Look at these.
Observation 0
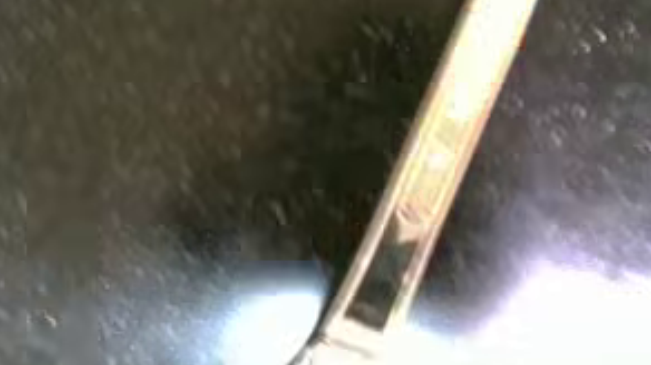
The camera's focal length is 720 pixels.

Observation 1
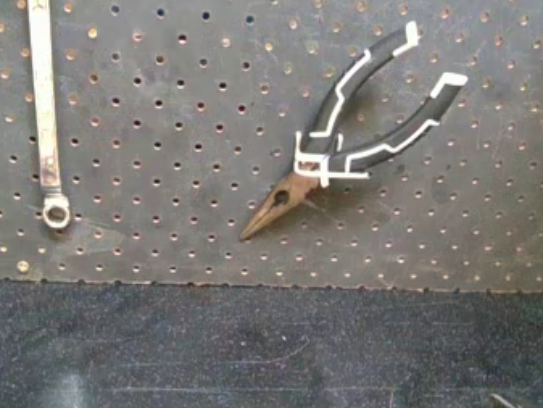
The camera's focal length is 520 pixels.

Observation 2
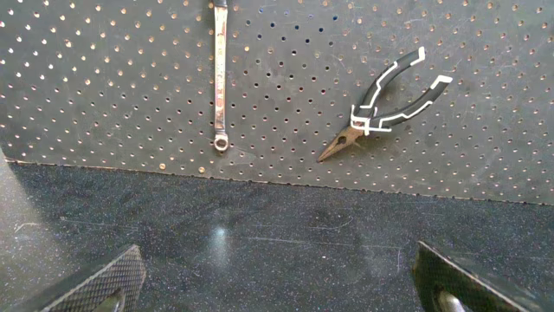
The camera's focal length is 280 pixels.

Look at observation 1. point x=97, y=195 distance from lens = 33.5 centimetres.
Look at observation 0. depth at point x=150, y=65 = 15.5 centimetres.
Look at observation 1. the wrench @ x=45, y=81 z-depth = 29.7 centimetres.
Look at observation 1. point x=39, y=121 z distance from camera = 30.6 centimetres.
